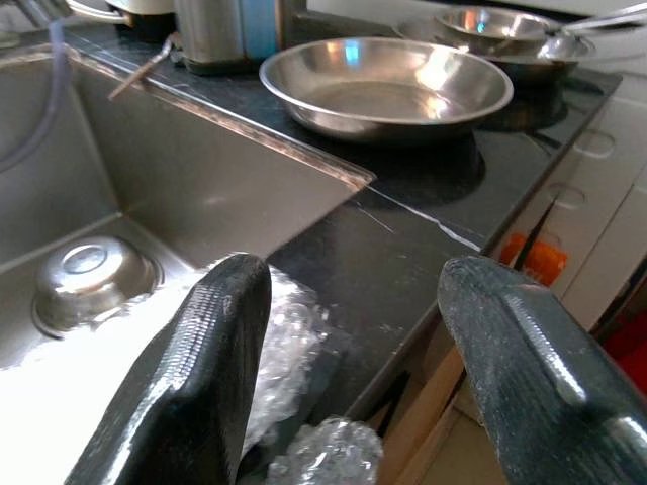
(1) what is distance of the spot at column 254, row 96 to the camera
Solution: Looks like 35.2 cm.
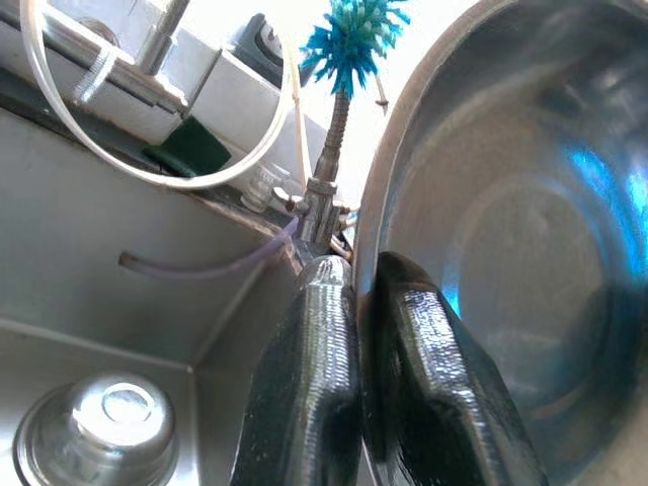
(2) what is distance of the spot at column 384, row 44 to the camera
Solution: Looks like 28.5 cm.
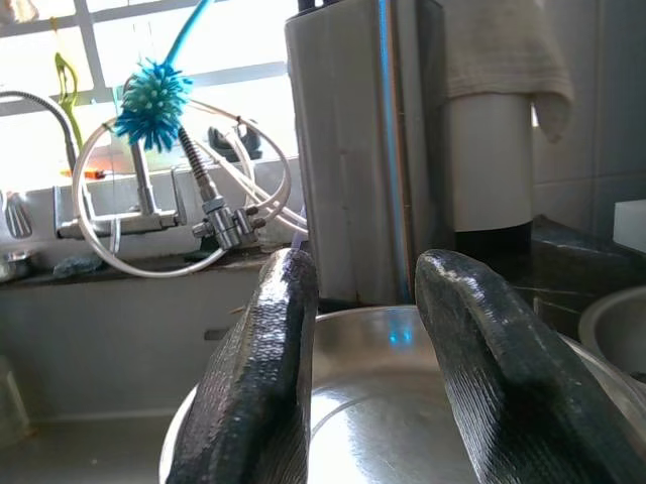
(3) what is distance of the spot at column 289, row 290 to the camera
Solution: Looks like 7.5 cm.
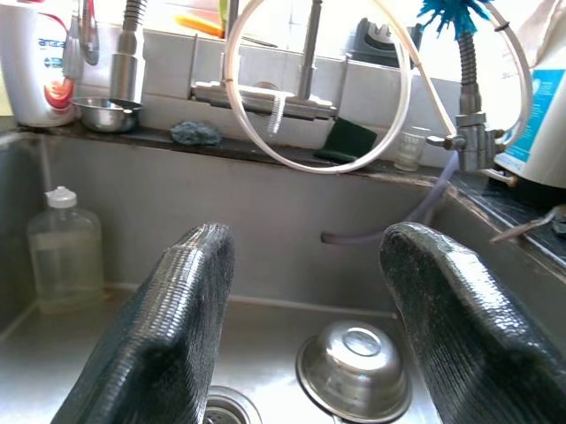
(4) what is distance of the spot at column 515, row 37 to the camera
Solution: Looks like 34.0 cm.
